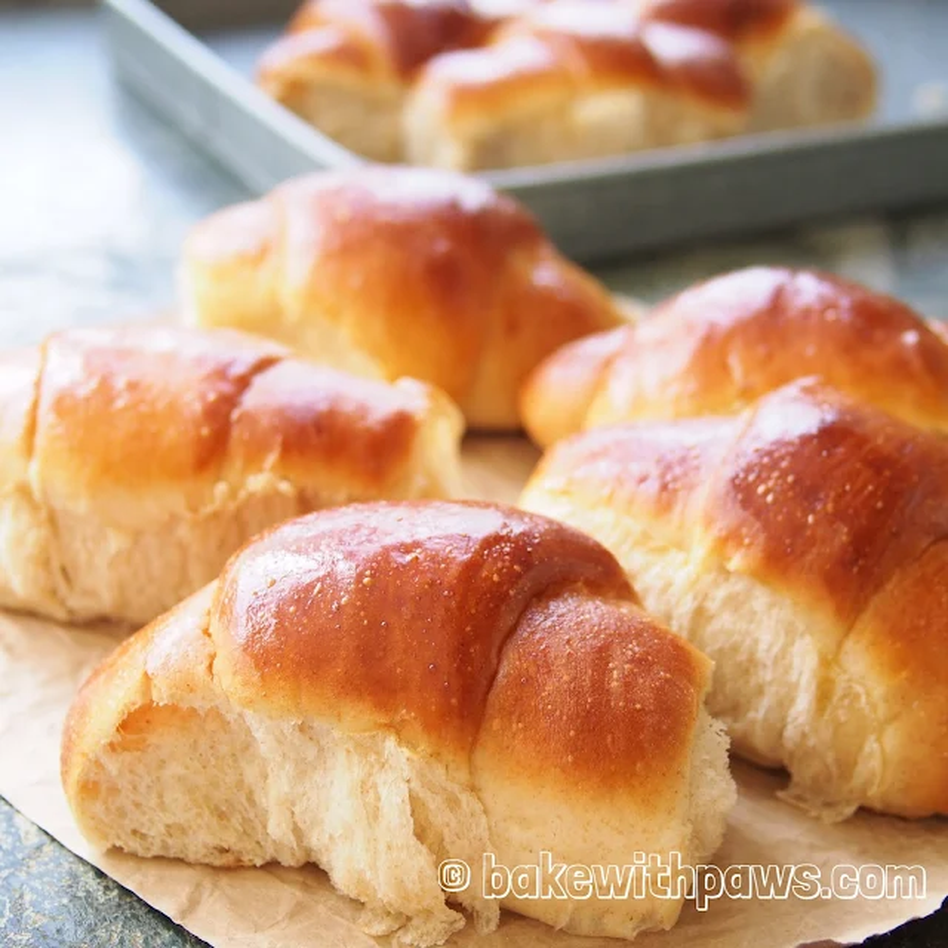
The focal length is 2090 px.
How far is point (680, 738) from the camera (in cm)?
31.7
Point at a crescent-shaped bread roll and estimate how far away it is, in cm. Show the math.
Position in the image: (412, 722)
Endpoints: (74, 710), (720, 733)
Apparent span = √((720 - 74)² + (733 - 710)²) = 646 px
True span ≈ 10.0 cm
Distance = focal length · true span / apparent span = 2090 · 10.0 / 646 = 32.4 cm
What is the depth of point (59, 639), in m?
0.387
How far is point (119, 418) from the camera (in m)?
0.380
